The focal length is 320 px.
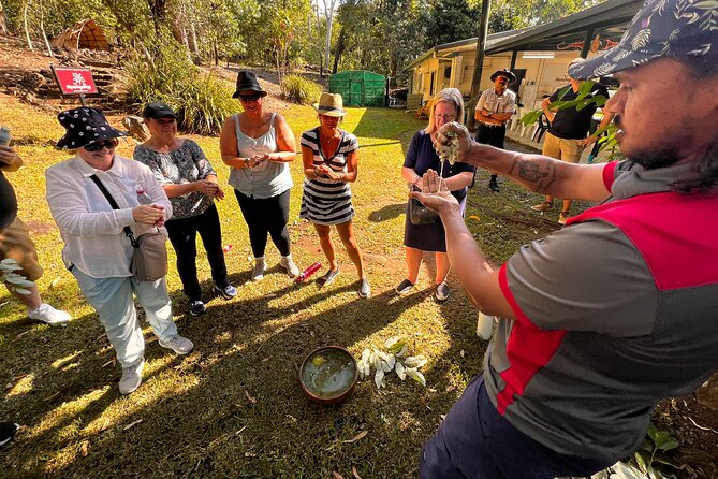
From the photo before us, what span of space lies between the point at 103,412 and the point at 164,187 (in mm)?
1927

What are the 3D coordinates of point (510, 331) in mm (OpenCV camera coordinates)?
(592, 359, 1267)

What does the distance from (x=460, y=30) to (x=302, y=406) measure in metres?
29.6

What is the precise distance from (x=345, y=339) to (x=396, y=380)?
2.25ft

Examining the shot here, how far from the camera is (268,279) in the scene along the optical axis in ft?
14.1

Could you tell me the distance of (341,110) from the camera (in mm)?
3254

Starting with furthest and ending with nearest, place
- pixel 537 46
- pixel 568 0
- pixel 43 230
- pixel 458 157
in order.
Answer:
pixel 568 0
pixel 537 46
pixel 43 230
pixel 458 157

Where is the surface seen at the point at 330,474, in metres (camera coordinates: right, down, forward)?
(-0.20, 1.64, 2.26)

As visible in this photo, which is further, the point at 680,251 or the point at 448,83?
the point at 448,83

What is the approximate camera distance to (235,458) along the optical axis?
7.70 feet

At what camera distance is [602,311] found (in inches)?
33.0

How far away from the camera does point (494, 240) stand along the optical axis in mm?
5152

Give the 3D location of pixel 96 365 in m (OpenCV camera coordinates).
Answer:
(-2.44, 1.17, 3.00)

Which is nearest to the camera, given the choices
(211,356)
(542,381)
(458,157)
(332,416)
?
(542,381)

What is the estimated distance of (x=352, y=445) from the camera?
243cm

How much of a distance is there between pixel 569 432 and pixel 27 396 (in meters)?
3.92

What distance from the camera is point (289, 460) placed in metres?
2.34

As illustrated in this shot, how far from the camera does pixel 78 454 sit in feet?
7.70

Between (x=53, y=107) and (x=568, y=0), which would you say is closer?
(x=53, y=107)

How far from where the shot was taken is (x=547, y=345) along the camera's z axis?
105cm

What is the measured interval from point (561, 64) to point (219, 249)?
2140 cm

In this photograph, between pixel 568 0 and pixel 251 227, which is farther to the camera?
pixel 568 0

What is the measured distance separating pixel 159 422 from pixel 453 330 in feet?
9.22
